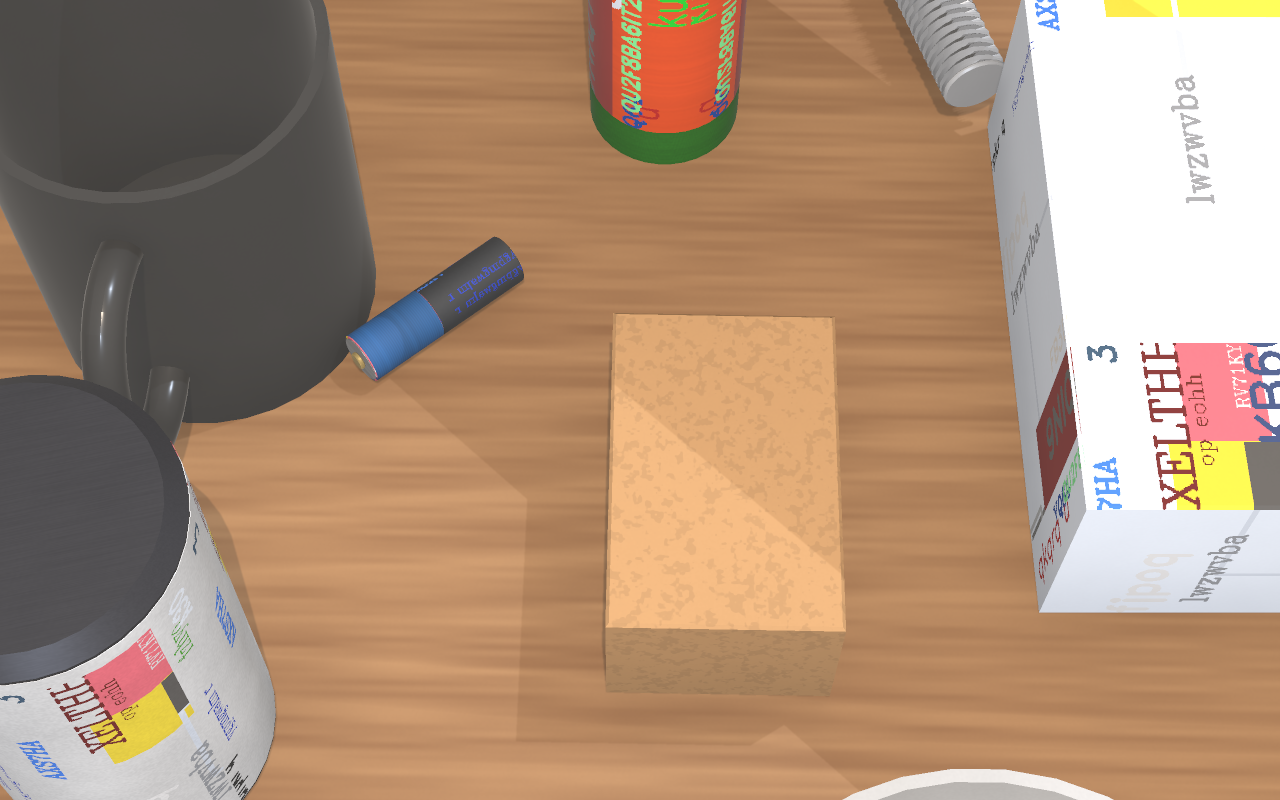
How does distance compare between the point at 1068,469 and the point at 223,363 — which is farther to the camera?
the point at 223,363

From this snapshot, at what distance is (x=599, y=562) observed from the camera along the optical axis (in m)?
0.520

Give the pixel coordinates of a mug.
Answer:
(206,249)

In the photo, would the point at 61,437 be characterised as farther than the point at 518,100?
No

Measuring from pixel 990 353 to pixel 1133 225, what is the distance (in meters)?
0.066

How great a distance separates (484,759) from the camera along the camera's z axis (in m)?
0.495

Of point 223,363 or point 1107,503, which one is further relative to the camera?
point 223,363

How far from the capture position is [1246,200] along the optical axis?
502 millimetres

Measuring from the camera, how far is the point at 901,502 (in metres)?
0.529

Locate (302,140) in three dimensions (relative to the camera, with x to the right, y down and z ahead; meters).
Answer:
(-0.077, -0.059, 0.466)

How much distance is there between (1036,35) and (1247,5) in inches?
2.25

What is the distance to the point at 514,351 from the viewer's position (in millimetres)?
550

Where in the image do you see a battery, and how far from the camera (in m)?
(434,308), 0.541 m

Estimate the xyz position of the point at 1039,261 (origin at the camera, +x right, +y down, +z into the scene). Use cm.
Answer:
(10.1, -3.5, 51.4)

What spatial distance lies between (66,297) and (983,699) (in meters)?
0.246

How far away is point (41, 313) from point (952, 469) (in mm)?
249

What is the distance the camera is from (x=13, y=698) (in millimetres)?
385

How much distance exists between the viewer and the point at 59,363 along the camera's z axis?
1.795 feet

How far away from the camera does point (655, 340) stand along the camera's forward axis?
50.2cm
